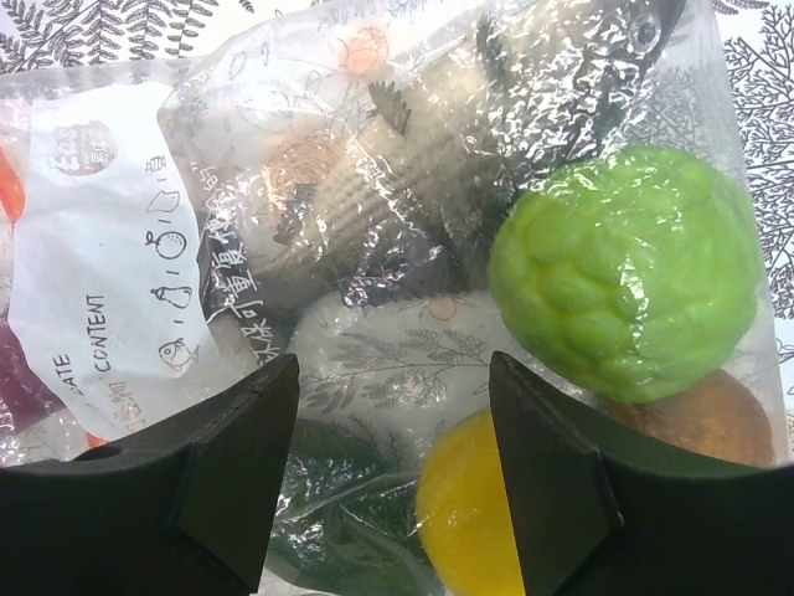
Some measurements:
Prompt: Compared with the gripper, is the yellow fruit seen at (464,522) farther left? Reply YES or NO.
Response: NO.

Prompt: With the gripper camera fixed, should the yellow-green fake fruit seen at (627,266) be shifted right or left to centre it horizontally?
Response: Left.

Prompt: To get the yellow-green fake fruit seen at (627,266) to the yellow fruit seen at (464,522), which way does it have to go in the frame: down or up?
Response: Down.

